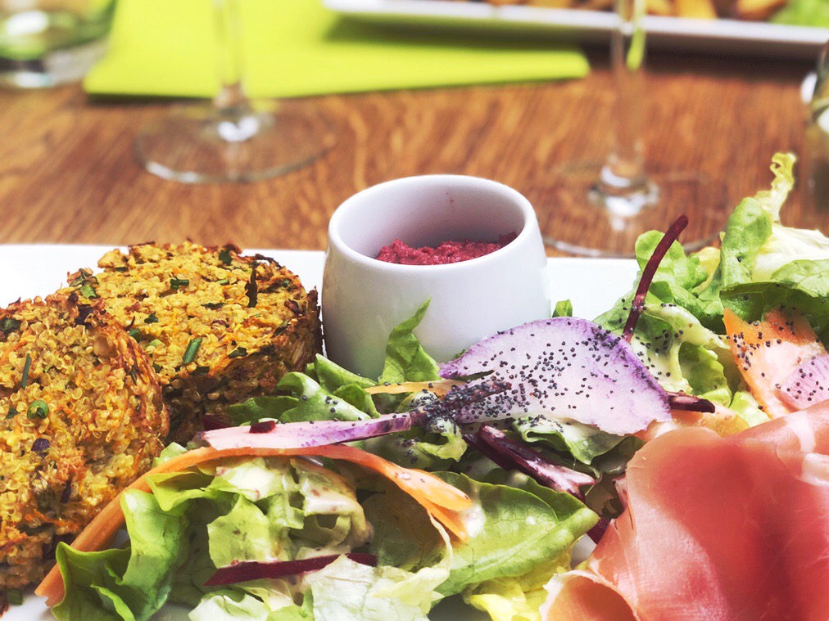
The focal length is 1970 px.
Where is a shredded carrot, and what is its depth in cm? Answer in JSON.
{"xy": [405, 478], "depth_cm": 45.5}
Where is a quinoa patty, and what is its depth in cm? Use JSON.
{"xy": [208, 323], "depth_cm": 50.3}
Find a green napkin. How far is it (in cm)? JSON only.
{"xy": [284, 26], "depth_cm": 80.0}
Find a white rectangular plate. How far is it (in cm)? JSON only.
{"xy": [595, 24], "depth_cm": 74.8}
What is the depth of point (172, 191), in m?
0.669
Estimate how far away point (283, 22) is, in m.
0.804
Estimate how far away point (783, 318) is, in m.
0.496
